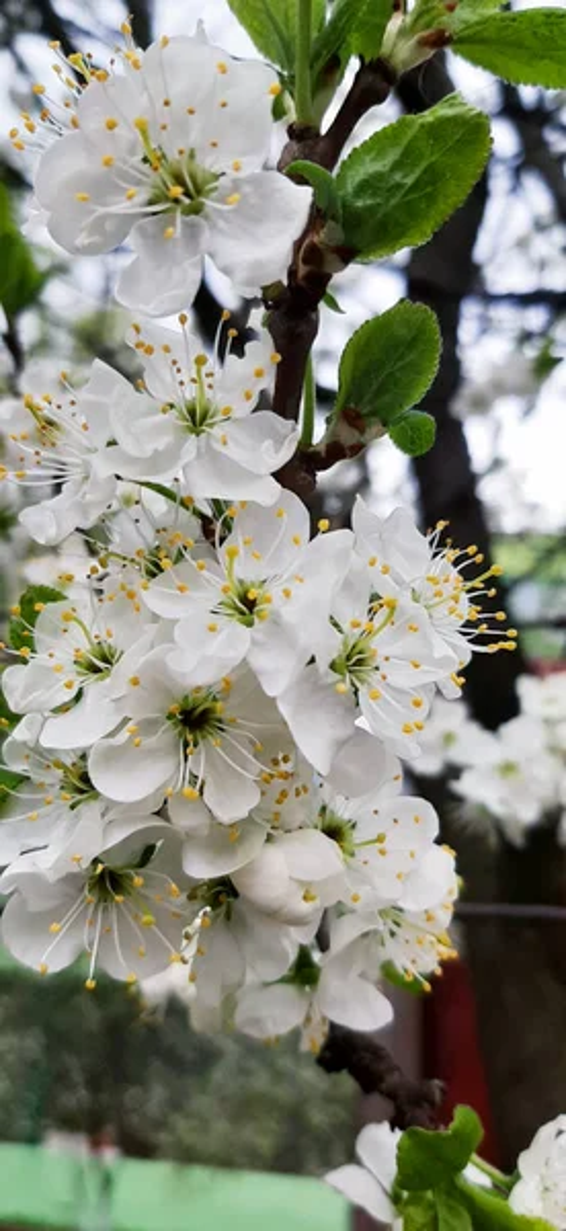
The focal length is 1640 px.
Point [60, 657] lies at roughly 18.3 centimeters from the camera.
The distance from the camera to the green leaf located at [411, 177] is 17.3 centimeters.
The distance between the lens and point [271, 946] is 17.9 centimeters.
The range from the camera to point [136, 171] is 16.6 centimeters.
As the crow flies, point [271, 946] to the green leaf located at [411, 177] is 8.4 centimeters.
